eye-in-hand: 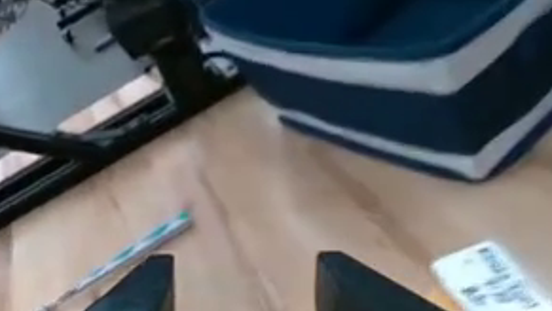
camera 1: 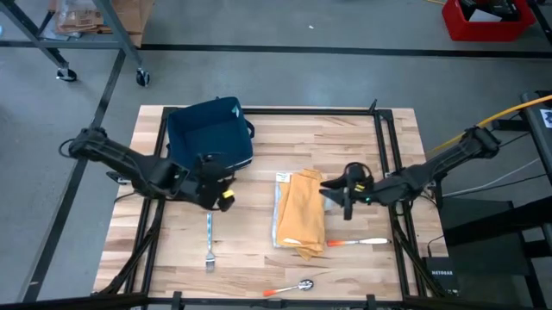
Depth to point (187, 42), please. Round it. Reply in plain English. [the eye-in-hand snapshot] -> The distance between the lens and point (187, 42) is 67 cm.
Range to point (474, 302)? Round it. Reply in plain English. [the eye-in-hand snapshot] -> Point (474, 302) appears at a camera distance of 38 cm.
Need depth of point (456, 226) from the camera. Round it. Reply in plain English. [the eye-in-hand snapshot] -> Point (456, 226) appears at a camera distance of 43 cm.
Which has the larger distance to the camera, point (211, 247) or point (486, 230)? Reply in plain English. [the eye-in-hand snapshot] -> Between point (211, 247) and point (486, 230), the greater distance from the camera belongs to point (211, 247).
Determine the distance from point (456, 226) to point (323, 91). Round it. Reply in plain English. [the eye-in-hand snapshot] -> The actual distance between point (456, 226) and point (323, 91) is close to 14 cm.
